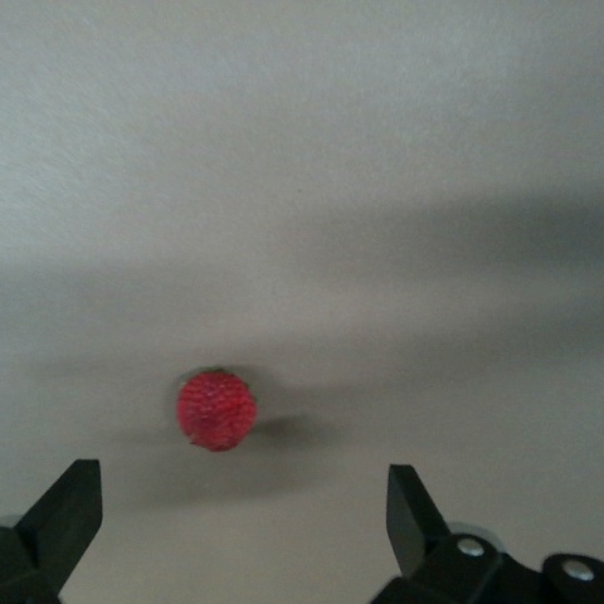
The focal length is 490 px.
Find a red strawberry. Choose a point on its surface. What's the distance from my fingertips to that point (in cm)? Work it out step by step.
Where the fingertips would meet: pixel (245, 491), depth ≈ 16.4 cm
Red strawberry: pixel (217, 409), depth ≈ 18.2 cm
Forward = object depth - fingertip depth = 18.2 - 16.4 = 1.8 cm
Right of the fingertips ≈ -1.2 cm
Down from the fingertips ≈ -2.4 cm
Total distance = √(forward² + right² + down²) = √(1.8² + (-1.2)² + (-2.4)²) = 3.2 cm
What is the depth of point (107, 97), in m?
0.179
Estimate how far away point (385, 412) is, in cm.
21.0
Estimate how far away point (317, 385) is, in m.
0.206
